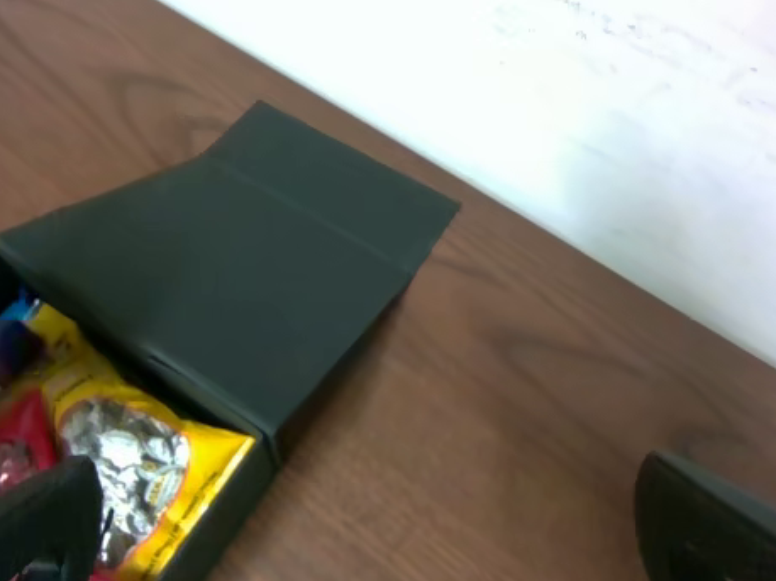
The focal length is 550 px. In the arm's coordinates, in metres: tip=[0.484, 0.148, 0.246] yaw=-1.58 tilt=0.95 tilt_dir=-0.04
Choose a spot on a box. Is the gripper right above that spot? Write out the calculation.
Box: at (226, 271)
Where the gripper would land: (336, 579)
Gap right in the image ≈ -0.076 m
Gap up in the image ≈ 0.169 m
Image right, in the arm's axes = (cos(yaw), sin(yaw)) = (cos(-1.58), sin(-1.58)) = (-0.009, -1.000)
Image up, in the arm's axes = (-sin(yaw), cos(yaw)) = (1.000, -0.009)
Move = gap right × image right + gap up × image up = -0.076 × (-0.009, -1.000) + 0.169 × (1.000, -0.009) = (0.170, 0.074) m
New position = tip + move = (0.484, 0.148) + (0.170, 0.074) = (0.654, 0.222) m
Length of the move = √(0.170² + 0.074²) = 0.185 m
Lined up (within 0.02 m)? 0.185 ≥ 0.02, so no
